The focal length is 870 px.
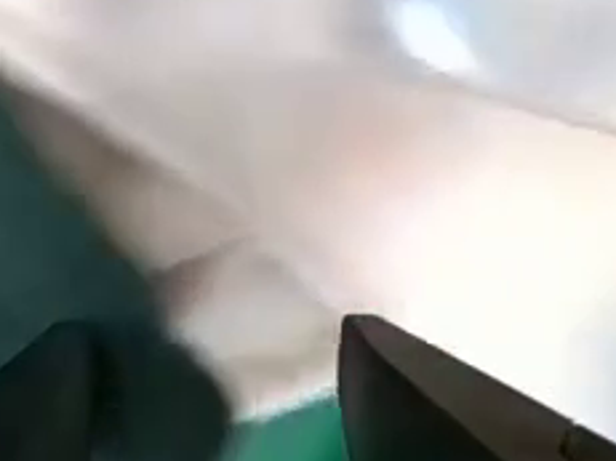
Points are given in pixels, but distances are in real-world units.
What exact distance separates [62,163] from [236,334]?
0.041m

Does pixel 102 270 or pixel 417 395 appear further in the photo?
pixel 102 270

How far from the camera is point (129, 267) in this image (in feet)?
0.447

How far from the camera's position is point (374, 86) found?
0.152m

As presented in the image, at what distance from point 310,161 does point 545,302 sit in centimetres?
5.3

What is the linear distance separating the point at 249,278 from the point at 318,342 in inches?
0.69

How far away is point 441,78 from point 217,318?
5.6 centimetres

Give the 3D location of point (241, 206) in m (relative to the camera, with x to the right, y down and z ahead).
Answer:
(-0.012, -0.004, 0.144)

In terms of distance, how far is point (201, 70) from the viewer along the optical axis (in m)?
0.142

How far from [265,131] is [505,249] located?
49 mm

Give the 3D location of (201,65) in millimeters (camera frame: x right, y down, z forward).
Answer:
(-18, -27, 142)

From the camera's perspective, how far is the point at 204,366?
14.5 centimetres

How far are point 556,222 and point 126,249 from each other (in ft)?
0.258

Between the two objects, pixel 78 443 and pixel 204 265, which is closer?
pixel 78 443

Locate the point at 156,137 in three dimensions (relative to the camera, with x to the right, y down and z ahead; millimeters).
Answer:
(-25, -15, 138)

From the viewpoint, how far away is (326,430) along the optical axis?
0.165 metres

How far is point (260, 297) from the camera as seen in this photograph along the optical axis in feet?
0.481

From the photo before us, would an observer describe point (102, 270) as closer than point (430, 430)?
No

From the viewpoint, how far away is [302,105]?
148mm

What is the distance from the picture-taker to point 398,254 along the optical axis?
156mm

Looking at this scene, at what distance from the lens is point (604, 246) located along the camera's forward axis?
0.171 m
